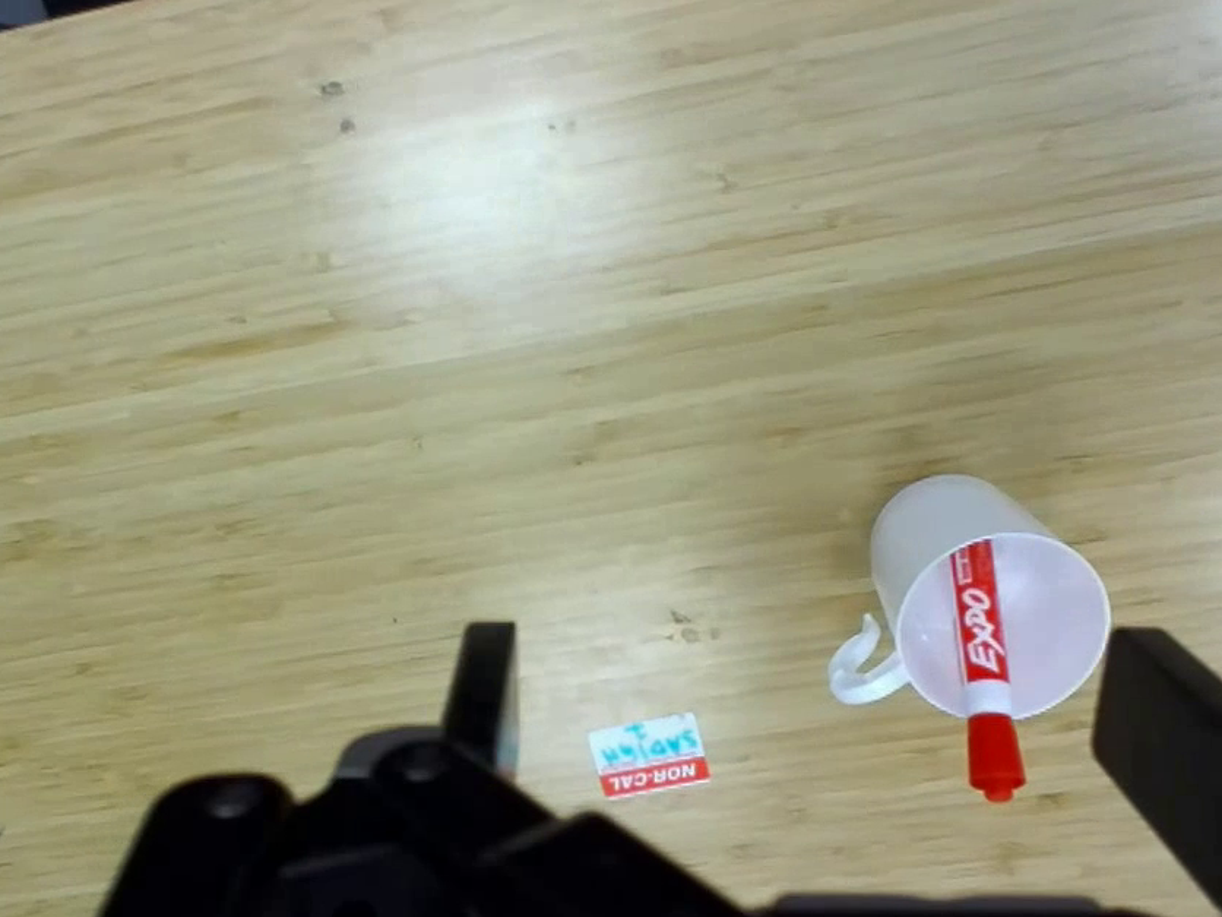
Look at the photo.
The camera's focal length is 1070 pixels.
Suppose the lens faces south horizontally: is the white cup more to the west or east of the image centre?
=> west
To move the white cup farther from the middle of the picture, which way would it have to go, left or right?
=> right
